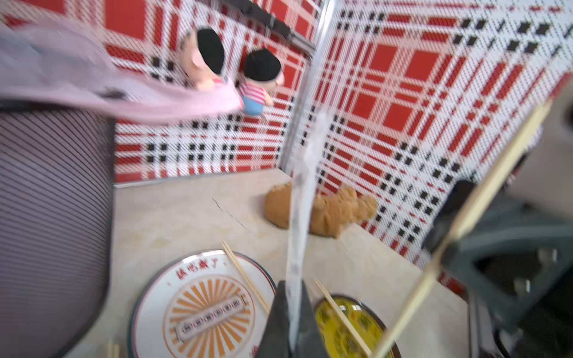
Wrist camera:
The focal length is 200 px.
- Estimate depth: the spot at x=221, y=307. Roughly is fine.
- Close to 310 millimeters.
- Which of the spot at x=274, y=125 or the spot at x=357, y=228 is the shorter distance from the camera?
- The spot at x=357, y=228, by the look of it.
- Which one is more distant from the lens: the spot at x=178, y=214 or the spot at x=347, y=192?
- That would be the spot at x=347, y=192.
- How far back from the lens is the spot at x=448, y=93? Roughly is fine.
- Somewhere near 550 millimeters.
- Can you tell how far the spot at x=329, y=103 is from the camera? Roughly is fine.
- 773 millimeters from the camera.
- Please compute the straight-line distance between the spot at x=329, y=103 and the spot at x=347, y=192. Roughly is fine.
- ~342 millimeters
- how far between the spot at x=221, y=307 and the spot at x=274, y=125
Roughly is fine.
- Around 638 millimeters, point to point.
